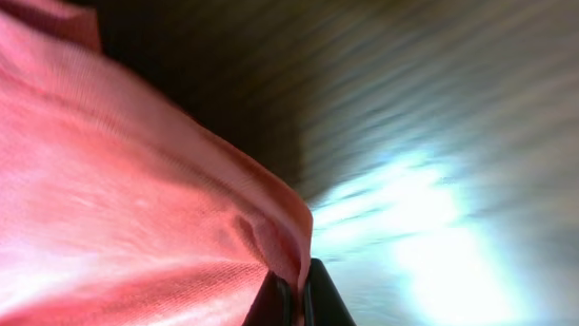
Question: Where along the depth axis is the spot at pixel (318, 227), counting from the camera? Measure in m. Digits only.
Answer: 0.119

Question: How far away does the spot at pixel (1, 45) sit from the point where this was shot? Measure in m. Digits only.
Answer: 0.098

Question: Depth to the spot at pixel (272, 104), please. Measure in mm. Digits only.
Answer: 98

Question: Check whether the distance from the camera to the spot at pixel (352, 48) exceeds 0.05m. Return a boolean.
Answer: True

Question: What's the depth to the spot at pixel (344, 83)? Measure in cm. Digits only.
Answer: 9.1

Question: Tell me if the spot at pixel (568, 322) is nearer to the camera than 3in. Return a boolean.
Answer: False

